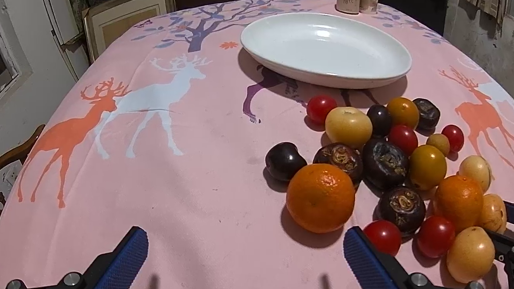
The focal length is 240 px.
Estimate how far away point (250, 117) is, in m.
0.244
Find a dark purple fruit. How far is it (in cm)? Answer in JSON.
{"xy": [283, 160], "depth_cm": 17.5}
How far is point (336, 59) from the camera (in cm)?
30.9
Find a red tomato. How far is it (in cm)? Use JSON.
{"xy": [384, 235], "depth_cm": 12.3}
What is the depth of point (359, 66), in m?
0.291
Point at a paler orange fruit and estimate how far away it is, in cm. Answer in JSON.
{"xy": [320, 193], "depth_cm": 13.7}
